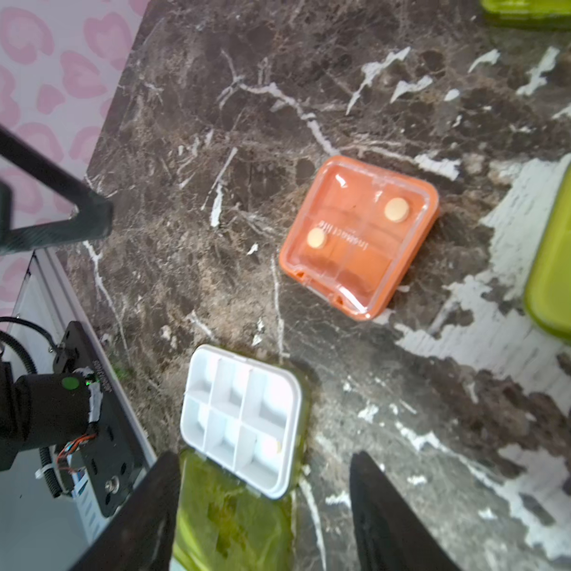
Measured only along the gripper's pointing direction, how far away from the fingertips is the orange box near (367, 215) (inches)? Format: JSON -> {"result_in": 3.8}
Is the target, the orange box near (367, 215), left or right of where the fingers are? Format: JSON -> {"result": "right"}
